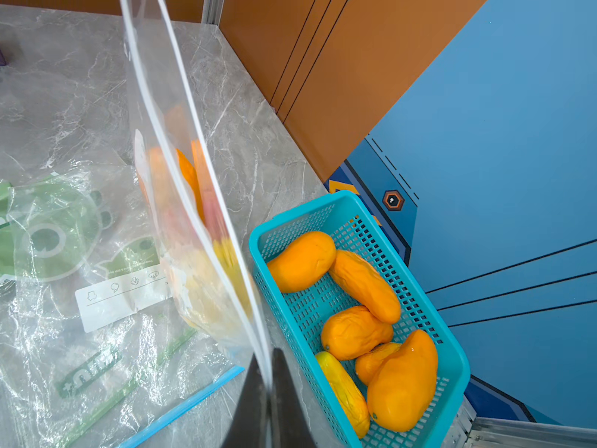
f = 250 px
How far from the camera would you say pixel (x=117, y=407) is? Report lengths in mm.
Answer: 286 mm
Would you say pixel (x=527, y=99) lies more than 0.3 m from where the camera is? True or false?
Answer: true
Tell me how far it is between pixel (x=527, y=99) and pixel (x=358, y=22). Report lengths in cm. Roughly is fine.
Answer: 30 cm
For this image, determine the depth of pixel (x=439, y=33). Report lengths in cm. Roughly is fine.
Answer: 41 cm
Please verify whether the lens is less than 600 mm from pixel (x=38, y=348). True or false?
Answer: true
